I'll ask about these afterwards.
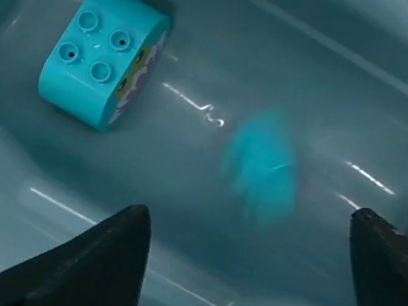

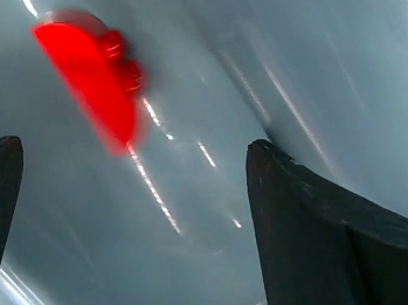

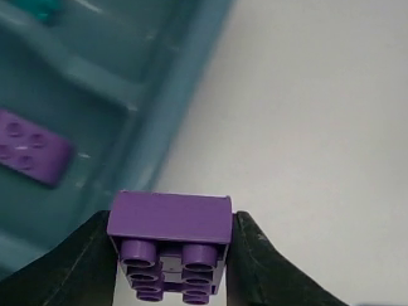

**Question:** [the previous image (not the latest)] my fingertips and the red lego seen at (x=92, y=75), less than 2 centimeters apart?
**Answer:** No

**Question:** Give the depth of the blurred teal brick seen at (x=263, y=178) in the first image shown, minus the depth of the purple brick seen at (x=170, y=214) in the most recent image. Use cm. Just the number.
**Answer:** 10.8

